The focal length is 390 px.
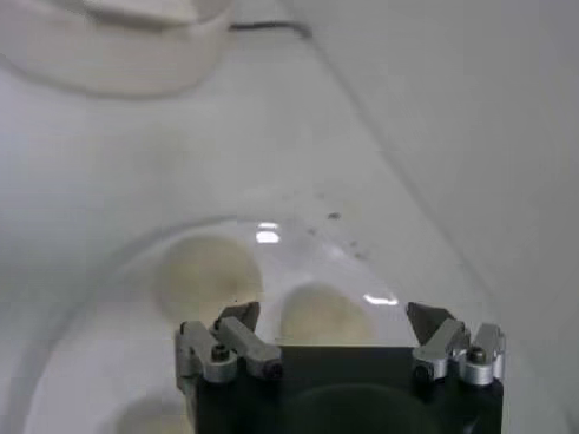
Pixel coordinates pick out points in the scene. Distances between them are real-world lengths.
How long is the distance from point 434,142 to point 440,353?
34.8cm

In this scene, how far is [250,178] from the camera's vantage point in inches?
14.73

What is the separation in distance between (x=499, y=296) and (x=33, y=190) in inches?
18.10

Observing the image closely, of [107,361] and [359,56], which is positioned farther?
[359,56]

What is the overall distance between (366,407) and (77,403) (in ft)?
0.677

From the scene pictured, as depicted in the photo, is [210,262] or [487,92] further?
[487,92]

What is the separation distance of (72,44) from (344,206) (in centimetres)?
30.1

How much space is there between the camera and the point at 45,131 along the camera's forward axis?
327 millimetres

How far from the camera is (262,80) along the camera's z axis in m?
0.436

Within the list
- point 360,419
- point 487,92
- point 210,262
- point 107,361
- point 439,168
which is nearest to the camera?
point 360,419

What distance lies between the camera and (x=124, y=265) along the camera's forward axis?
0.294m

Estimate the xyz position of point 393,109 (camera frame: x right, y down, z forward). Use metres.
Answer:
(0.130, -0.135, 0.475)

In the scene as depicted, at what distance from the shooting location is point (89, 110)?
0.348 metres

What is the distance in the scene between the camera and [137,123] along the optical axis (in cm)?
35.9

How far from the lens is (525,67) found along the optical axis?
1.199 feet

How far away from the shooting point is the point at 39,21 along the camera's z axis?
1.204 ft

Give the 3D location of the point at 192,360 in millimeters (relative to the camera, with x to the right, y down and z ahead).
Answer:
(-39, 58, 158)

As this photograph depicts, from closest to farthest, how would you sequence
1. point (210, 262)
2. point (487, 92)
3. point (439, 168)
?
point (210, 262) → point (487, 92) → point (439, 168)

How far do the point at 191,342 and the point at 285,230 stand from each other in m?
0.203

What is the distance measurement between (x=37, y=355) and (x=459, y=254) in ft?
1.302

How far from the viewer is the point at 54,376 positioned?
0.254 metres

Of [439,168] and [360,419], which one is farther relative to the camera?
[439,168]

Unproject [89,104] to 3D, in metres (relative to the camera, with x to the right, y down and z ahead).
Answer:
(-0.175, -0.099, 0.351)
